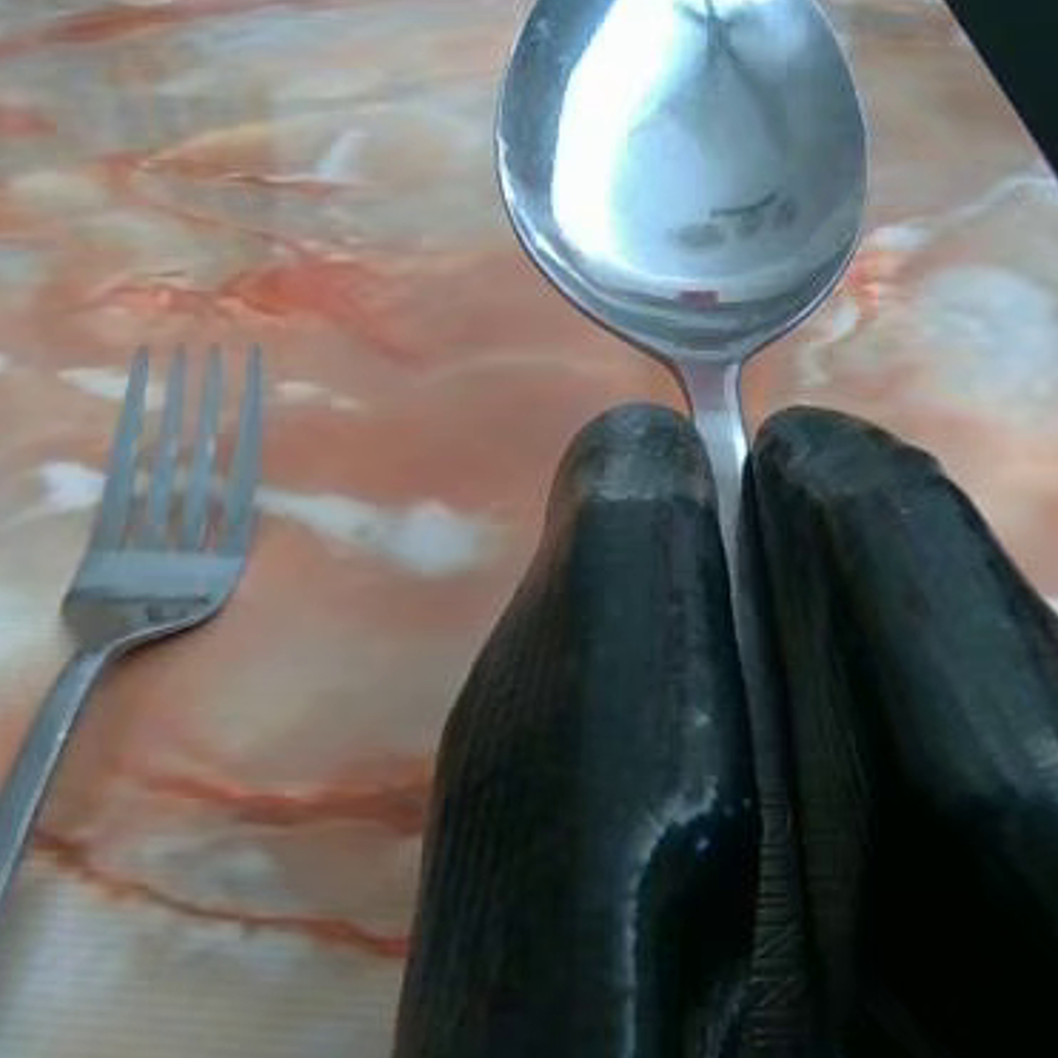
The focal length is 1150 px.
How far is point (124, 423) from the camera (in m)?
0.193
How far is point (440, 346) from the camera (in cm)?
21.3
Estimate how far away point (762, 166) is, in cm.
12.6
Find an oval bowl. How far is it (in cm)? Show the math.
Pixel: (682, 126)
Endpoints: (497, 142), (865, 142)
Span in the image = 865 - 497 = 368 px
Actual span ≈ 4.1 cm
Distance = focal length · actual span / span in the image = 1150 · 4.1 / 368 = 12.8 cm
